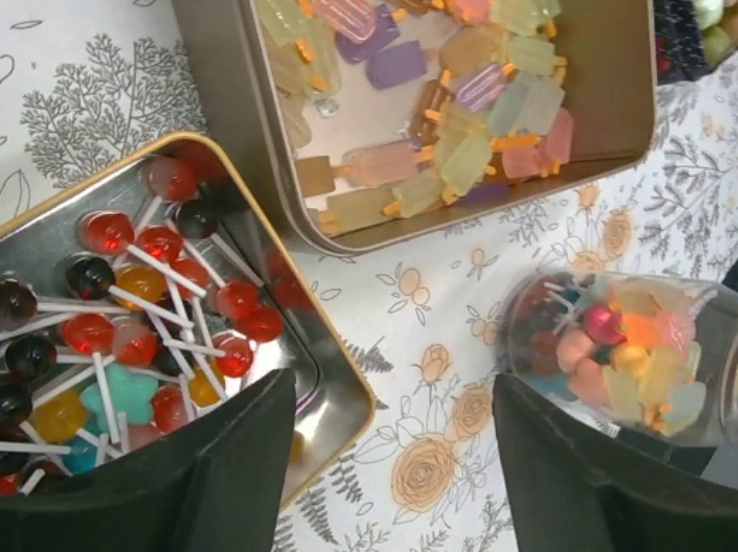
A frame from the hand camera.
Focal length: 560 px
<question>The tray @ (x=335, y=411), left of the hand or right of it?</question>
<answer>Left.</answer>
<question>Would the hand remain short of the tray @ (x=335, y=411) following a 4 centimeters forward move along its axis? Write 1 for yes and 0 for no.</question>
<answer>0</answer>
